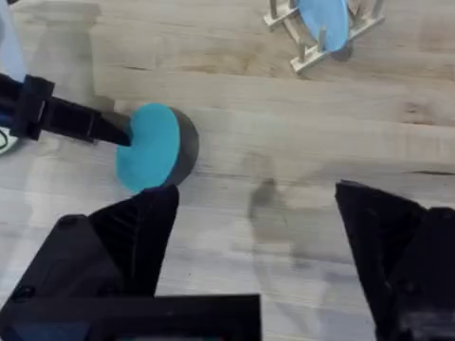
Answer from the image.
Q1. What depth would a depth sensor at the camera report for the light blue plate at (146, 160) (inches)?
A1. 17.1 in

Q2. How long is the light blue plate at (146, 160) in reality (inches)?
A2. 4.5 in

